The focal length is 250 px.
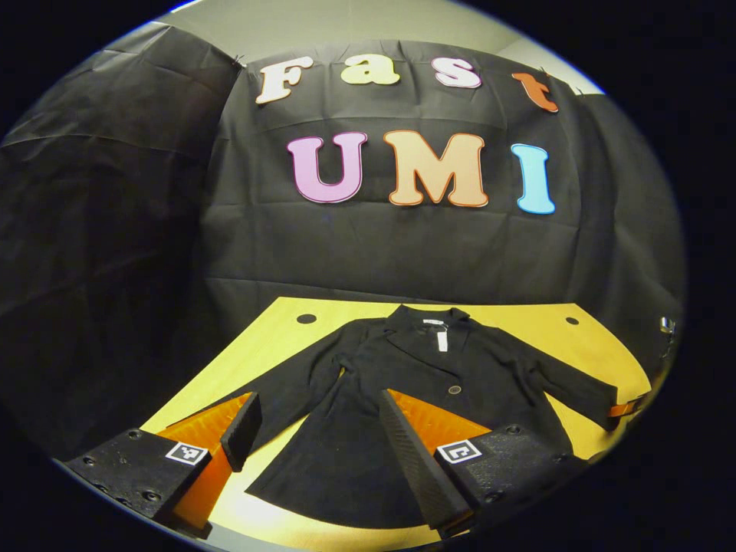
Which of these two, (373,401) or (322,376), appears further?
(322,376)

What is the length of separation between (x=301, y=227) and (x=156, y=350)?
2.293 feet

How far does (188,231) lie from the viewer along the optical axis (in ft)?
2.224

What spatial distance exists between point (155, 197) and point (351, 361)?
29.37 inches

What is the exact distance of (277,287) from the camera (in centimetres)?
89.3

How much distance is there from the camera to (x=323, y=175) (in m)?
0.777

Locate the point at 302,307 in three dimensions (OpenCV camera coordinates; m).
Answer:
(-0.189, 0.103, 0.681)

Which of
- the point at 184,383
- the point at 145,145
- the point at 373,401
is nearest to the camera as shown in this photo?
the point at 373,401

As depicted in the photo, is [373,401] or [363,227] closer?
[373,401]

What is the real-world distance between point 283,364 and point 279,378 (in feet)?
0.138

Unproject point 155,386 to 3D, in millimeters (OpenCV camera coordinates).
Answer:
(-632, 395, 453)

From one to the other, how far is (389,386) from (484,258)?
608 millimetres

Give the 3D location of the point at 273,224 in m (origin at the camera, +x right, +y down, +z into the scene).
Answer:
(-0.350, -0.225, 0.844)

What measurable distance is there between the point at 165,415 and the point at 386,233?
0.799 metres

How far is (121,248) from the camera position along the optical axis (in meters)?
0.366

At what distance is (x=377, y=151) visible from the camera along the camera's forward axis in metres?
0.716

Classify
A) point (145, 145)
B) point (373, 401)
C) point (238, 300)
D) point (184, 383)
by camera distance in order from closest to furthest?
point (373, 401) → point (145, 145) → point (184, 383) → point (238, 300)

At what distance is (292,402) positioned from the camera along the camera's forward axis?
12.14 inches

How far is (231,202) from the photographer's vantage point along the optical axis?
804 mm

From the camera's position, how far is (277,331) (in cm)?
53.4

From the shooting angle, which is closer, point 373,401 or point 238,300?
point 373,401

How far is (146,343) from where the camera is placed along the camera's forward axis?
1.496ft

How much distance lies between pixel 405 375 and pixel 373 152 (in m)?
0.742
